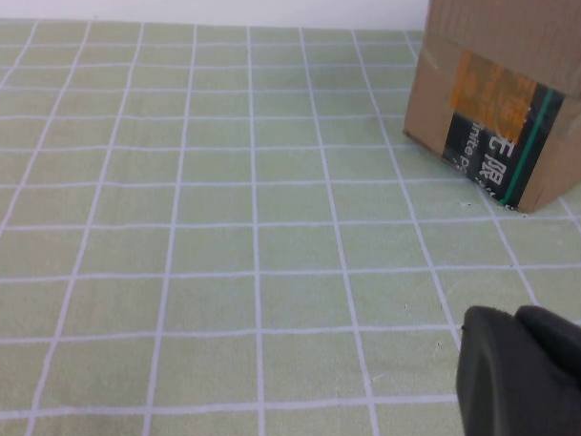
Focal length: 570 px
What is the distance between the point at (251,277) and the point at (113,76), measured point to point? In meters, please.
0.273 meters
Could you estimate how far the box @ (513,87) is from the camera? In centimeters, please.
33.5 centimeters
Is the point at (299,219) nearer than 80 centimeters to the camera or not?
yes
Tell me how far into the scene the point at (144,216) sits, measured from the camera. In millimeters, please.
375 millimeters
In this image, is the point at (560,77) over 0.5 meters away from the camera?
no
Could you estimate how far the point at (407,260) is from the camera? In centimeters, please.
34.0 centimeters
